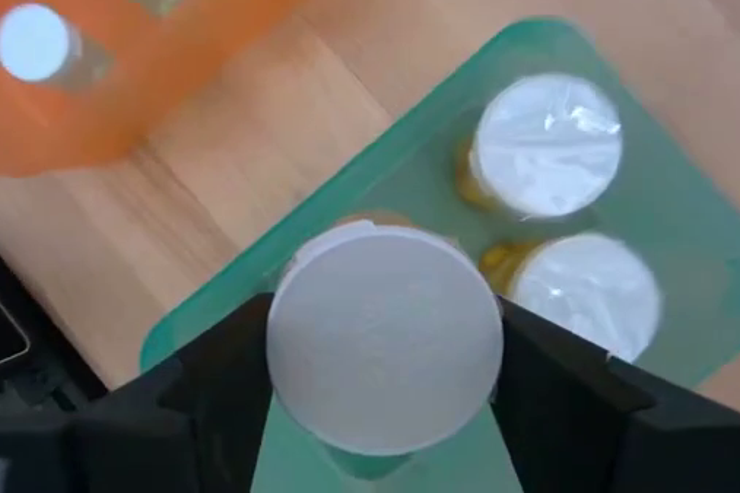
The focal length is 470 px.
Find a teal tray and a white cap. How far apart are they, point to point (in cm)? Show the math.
Teal tray: pixel (661, 209), depth ≈ 21.2 cm
White cap: pixel (386, 340), depth ≈ 8.7 cm
Difference across the image ≈ 14.1 cm
Depth difference = 21.2 − 8.7 = 12.5 cm
Distance = √(difference across the image² + depth difference²) = √(14.1² + 12.5²) = 18.8 cm
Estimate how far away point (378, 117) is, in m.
0.221
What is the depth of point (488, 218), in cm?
21.7
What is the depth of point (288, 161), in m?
0.224
